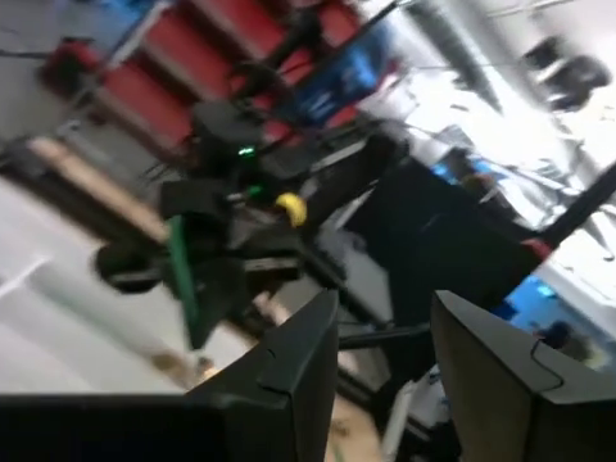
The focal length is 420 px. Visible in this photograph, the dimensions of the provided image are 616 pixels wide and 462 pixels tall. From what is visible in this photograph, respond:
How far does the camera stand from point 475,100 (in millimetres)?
4727

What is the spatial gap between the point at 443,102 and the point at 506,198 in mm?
1383

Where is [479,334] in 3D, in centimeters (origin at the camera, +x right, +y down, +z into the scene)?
(3.2, 1.9, 7.4)

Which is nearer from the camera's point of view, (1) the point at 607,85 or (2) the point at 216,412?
(2) the point at 216,412

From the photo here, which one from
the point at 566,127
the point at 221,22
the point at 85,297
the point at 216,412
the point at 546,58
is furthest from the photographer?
the point at 566,127

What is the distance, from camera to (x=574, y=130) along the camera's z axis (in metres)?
4.231

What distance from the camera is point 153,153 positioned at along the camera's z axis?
245.4cm

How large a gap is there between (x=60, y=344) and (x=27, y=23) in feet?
13.807

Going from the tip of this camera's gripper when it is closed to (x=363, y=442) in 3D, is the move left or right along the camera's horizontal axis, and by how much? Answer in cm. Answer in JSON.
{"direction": "right", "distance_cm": 7.6}

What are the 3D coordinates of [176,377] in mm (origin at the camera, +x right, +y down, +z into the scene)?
(-155, 175, 509)

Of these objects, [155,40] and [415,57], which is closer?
[155,40]

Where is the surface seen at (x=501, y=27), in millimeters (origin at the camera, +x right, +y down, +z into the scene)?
(1964, -2073, 4043)

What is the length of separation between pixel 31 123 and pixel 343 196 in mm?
2490

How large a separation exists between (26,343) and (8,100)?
8.870ft

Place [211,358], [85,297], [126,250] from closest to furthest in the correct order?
[126,250] < [85,297] < [211,358]

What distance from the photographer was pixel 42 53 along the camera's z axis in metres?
3.416

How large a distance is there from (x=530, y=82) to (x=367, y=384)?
4.460 metres

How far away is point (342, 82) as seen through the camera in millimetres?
1210

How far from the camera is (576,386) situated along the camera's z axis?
0.054 meters

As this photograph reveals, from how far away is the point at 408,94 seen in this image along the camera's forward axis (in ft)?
16.289

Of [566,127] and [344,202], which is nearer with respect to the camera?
[344,202]

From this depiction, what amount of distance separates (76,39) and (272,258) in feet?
10.839

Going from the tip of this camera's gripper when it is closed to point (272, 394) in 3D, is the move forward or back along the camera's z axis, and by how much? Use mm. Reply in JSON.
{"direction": "back", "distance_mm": 52}

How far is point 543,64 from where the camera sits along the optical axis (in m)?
3.662

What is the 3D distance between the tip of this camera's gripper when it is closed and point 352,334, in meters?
0.677

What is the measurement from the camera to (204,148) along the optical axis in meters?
0.405

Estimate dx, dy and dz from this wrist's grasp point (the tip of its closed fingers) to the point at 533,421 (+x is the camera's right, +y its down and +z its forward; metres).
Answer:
(0.011, 0.007, -0.052)
